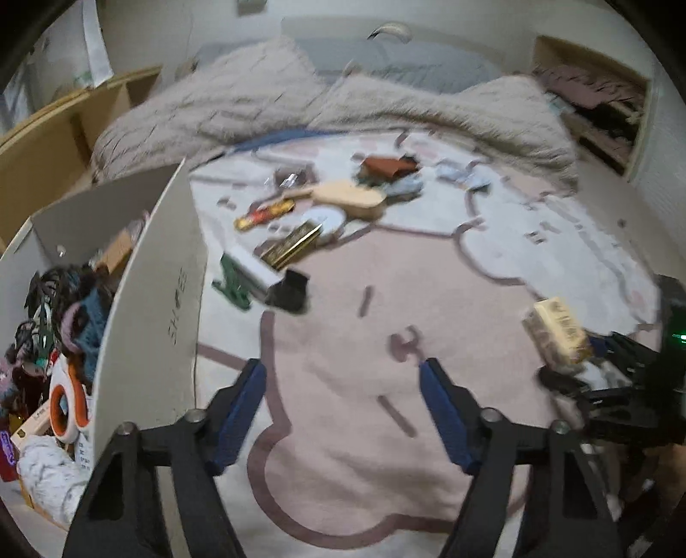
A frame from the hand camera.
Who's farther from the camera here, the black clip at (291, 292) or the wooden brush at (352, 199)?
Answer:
the wooden brush
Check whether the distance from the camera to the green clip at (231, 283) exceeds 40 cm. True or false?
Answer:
false
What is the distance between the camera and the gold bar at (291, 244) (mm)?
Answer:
Close to 258 mm.
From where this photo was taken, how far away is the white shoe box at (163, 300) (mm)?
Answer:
Approximately 141 mm.
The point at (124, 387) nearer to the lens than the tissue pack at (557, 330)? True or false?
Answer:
true
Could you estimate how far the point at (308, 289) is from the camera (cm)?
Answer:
Its depth is about 24 cm.
